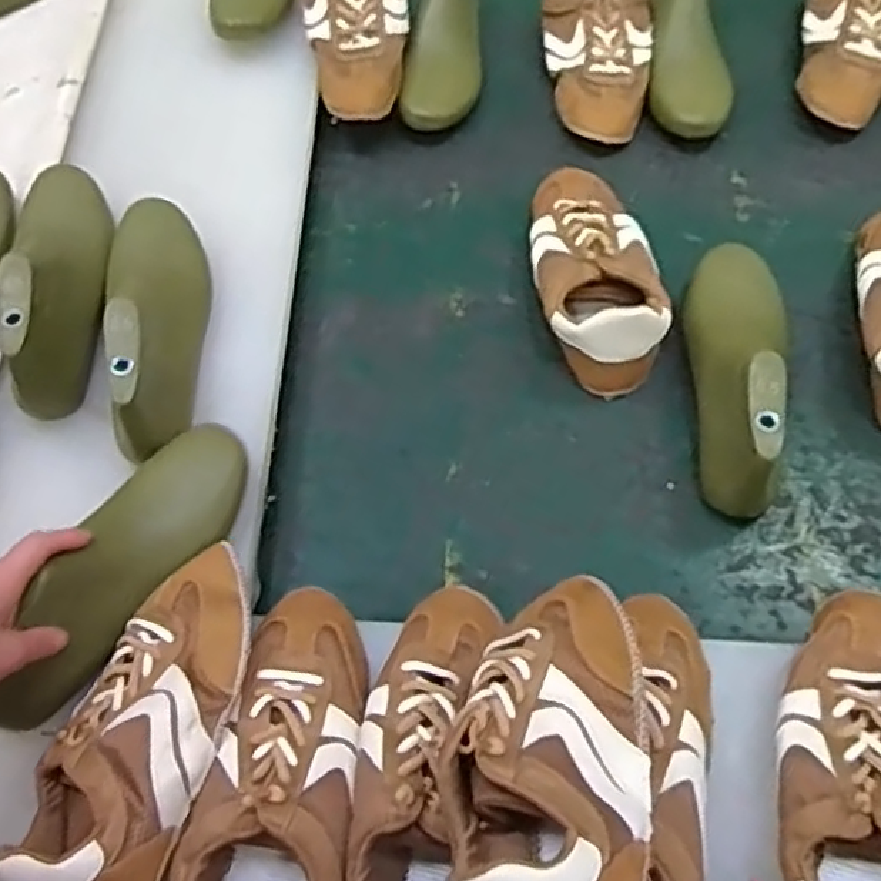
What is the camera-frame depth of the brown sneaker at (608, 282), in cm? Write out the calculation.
Edge pixels: (553, 170), (634, 391)
Physical span across the view ~ 20.5 cm
Span in pixels = sqrt((634 - 553)**2 + (391 - 170)**2) = 235 px
Focal length ~ 860 px
Depth = focal length * physical span / span in pixels = 860 * 20.5 / 235 = 75.0 cm
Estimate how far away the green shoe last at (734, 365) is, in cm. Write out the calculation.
Edge pixels: (734, 243), (734, 518)
Physical span across the view ~ 21.7 cm
Span in pixels = 518 - 243 = 275 px
Depth = focal length * physical span / span in pixels = 860 * 21.7 / 275 = 67.9 cm
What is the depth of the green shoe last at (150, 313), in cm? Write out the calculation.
Edge pixels: (163, 198), (141, 463)
Physical span across the view ~ 20.6 cm
Span in pixels = sqrt((163 - 141)**2 + (463 - 198)**2) = 266 px
Depth = focal length * physical span / span in pixels = 860 * 20.6 / 266 = 66.6 cm
